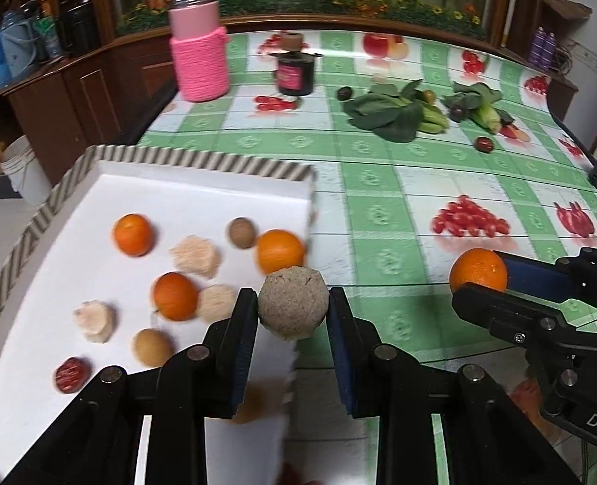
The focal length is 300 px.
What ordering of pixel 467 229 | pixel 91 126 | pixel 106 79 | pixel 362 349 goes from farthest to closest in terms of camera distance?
1. pixel 91 126
2. pixel 106 79
3. pixel 467 229
4. pixel 362 349

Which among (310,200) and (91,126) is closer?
(310,200)

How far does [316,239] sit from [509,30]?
68.04 inches

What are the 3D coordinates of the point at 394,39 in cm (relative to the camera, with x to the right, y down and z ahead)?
(17.9, -36.6, 42.6)

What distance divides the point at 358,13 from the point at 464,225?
3.743 ft

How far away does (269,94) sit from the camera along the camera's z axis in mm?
390

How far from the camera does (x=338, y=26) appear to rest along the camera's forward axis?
902 mm

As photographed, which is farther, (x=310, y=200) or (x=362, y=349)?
(x=310, y=200)

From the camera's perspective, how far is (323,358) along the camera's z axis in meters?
0.173

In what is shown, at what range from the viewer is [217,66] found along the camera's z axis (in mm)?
342

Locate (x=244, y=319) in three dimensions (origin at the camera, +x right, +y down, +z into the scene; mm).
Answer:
(-18, 27, 99)

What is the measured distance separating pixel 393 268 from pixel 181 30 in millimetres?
373

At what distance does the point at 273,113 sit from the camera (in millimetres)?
351

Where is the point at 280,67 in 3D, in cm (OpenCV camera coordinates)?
(-2.4, -24.2, 36.1)

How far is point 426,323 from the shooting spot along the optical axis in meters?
0.187

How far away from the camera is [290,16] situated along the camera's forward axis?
88.9cm

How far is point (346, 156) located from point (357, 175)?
31mm

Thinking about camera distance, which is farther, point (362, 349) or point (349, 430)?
point (349, 430)

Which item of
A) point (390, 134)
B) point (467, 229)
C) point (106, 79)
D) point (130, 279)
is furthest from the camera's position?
point (106, 79)

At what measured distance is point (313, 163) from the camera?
28.8 centimetres

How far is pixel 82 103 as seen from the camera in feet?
3.082

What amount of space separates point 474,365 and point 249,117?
35.2cm

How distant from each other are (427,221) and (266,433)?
0.209m
